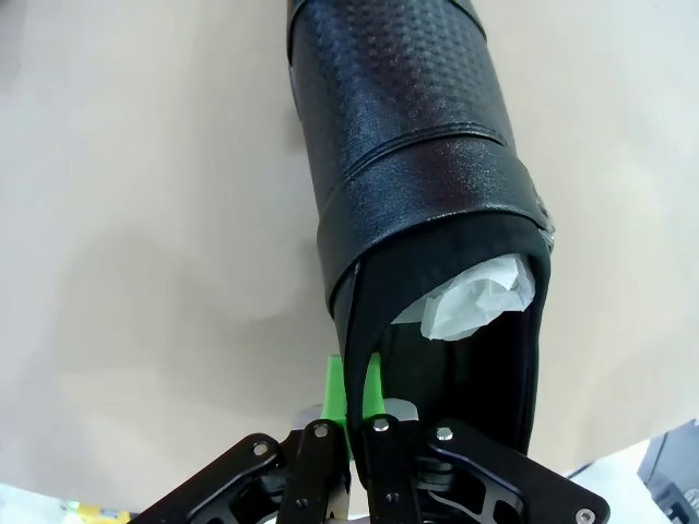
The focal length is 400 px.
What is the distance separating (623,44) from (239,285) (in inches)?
10.64

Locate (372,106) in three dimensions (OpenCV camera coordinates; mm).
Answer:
(7, -49, 113)

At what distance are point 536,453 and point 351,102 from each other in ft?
0.905

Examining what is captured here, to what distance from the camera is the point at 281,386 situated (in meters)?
0.217

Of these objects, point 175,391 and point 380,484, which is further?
point 175,391

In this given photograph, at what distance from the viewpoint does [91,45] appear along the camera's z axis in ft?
0.500

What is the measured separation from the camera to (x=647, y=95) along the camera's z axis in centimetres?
18.5

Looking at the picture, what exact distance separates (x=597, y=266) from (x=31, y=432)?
421 millimetres

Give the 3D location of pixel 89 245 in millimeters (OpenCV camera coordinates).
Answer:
(-143, -13, 184)

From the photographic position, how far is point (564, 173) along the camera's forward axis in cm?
19.6

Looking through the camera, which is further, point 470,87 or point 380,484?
point 470,87

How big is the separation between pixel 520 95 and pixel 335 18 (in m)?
0.111

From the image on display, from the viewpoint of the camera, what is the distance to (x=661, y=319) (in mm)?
235

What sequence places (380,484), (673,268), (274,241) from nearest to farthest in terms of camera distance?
(380,484) → (274,241) → (673,268)

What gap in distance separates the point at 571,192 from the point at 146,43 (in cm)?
24.2

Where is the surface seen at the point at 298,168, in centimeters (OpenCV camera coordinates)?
(-2.5, -4.8, 18.4)

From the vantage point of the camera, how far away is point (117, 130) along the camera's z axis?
168 mm

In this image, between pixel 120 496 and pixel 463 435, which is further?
pixel 120 496

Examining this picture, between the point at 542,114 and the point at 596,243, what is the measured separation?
8.7 centimetres

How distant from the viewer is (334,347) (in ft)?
0.699

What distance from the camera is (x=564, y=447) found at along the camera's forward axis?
0.258 meters

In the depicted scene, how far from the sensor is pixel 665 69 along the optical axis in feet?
0.592

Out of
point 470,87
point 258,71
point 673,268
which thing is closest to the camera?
point 470,87
